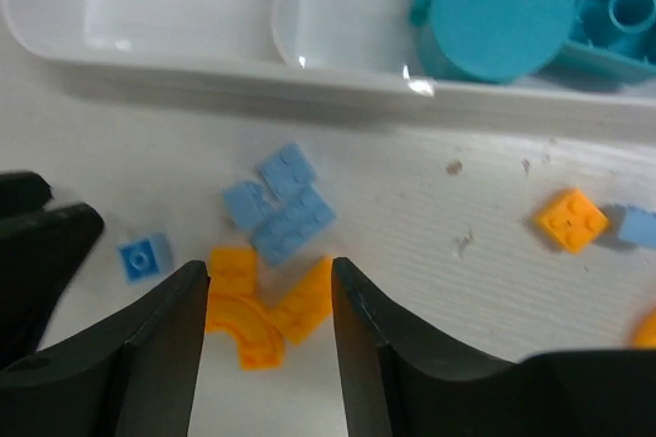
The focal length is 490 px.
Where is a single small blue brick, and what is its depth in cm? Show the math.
Pixel: (142, 259)
Edges: (124, 266), (170, 250)
Size in the image = √((170 − 124)² + (266 − 250)²) = 49 px
Real size ≈ 1.8 cm
Distance from the camera = focal length × real size / size in the image = 490 × 1.8 / 49 = 18.0 cm
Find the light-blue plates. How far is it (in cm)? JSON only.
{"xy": [283, 209], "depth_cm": 17.9}
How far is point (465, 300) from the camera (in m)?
0.175
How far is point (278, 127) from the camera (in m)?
0.181
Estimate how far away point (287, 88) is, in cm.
15.5
